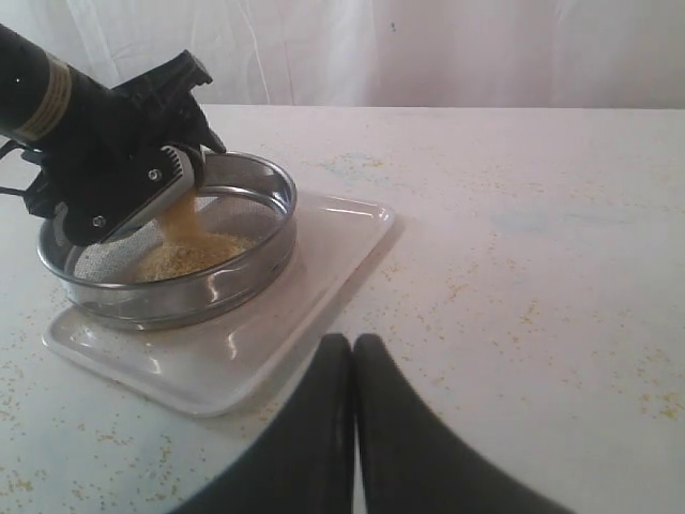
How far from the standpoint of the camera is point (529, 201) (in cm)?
48.5

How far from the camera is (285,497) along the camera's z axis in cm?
6.2

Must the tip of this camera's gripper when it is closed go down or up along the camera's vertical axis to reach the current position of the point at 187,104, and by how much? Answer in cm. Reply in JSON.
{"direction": "up", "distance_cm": 12.3}

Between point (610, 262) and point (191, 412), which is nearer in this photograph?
point (191, 412)

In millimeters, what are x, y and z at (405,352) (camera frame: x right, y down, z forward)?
(42, 77, 348)

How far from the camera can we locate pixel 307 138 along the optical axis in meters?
0.67

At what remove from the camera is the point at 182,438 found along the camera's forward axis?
313 millimetres

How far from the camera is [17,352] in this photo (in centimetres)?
39.4

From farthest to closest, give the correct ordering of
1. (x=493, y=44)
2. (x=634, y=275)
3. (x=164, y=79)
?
(x=493, y=44) > (x=634, y=275) > (x=164, y=79)

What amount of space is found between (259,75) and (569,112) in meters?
0.48

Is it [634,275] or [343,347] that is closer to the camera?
[343,347]

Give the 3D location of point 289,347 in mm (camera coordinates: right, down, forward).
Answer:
(-35, 76, 357)

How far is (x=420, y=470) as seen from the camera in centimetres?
6.6

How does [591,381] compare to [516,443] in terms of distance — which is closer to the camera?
[516,443]

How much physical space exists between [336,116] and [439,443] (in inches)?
26.91

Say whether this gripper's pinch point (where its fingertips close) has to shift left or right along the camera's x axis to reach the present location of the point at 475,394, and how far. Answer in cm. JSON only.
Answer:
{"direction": "right", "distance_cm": 7.8}

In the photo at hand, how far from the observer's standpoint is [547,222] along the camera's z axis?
1.489ft

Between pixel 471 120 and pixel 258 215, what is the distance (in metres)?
0.31

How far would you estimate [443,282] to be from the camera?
1.324ft

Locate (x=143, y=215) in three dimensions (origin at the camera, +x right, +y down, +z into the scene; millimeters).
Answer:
(-120, -12, 322)

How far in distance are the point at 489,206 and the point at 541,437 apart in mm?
244

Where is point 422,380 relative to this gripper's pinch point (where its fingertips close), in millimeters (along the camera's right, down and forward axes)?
(49, 56, 207)

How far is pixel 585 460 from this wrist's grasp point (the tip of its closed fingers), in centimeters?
21.3

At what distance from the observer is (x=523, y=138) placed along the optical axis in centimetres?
59.8

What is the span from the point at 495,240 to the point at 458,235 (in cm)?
3.1

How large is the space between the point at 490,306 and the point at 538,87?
43.3 cm

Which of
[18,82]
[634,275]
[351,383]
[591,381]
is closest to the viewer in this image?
[351,383]
